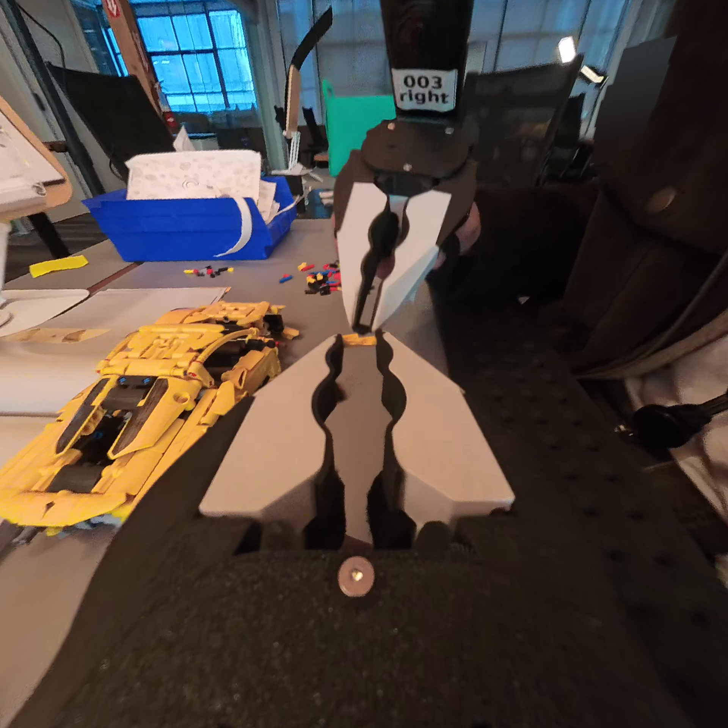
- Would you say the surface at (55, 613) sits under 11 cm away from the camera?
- No
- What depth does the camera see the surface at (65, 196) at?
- The z-distance from the camera to the surface at (65, 196) is 40 cm.
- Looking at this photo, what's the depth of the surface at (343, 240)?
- The camera is separated from the surface at (343, 240) by 19 cm.
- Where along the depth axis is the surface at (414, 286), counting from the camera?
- The camera is separated from the surface at (414, 286) by 18 cm.
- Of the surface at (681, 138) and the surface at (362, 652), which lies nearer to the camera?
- Comparing how far the surface at (681, 138) and the surface at (362, 652) are from the camera, the nearer is the surface at (362, 652).
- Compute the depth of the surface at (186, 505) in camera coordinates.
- The camera depth at the surface at (186, 505) is 6 cm.
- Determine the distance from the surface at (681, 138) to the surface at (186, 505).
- A straight line from the surface at (681, 138) to the surface at (186, 505) would be 32 cm long.
